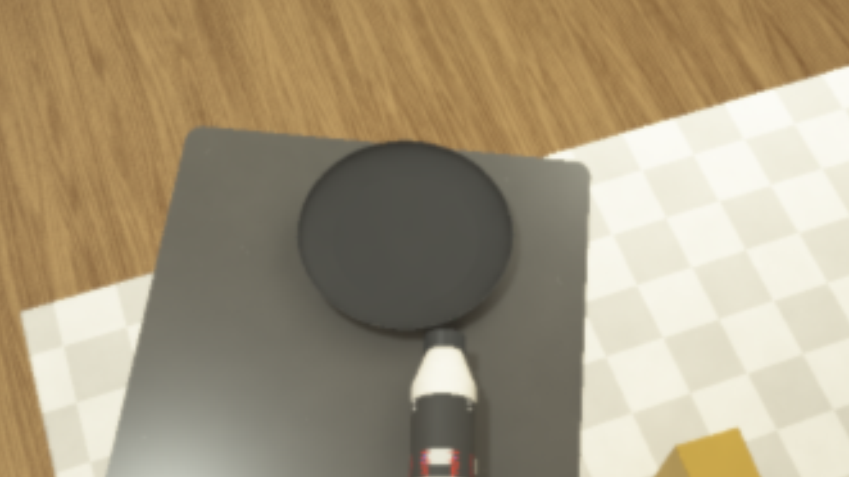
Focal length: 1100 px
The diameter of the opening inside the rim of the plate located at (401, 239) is 6.5 in.
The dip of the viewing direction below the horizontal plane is 61°.
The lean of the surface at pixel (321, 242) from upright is 73°.
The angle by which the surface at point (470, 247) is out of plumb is 87°.
